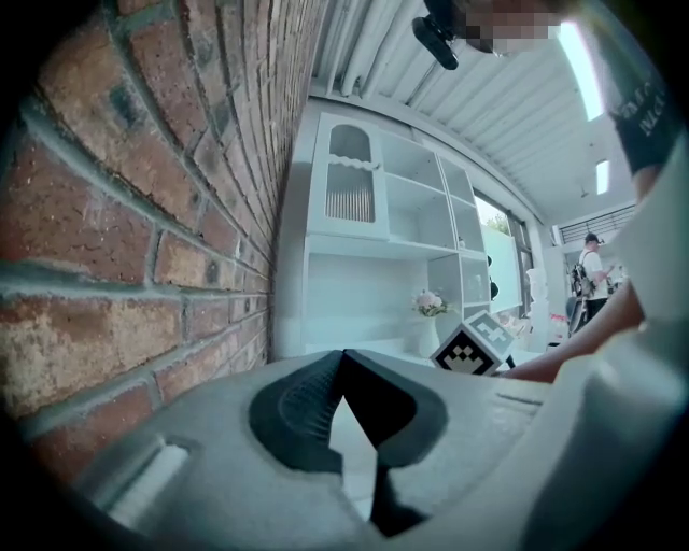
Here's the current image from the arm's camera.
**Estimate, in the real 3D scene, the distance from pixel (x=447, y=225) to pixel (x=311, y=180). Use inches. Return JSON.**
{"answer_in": 26.7}

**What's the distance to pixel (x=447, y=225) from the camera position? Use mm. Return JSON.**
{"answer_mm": 732}

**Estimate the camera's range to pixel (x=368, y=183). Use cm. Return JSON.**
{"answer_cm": 59.2}

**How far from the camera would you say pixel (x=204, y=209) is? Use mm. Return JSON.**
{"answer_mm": 144}

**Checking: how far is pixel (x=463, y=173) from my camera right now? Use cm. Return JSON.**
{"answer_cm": 85.4}

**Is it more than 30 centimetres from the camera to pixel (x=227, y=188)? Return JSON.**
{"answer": false}

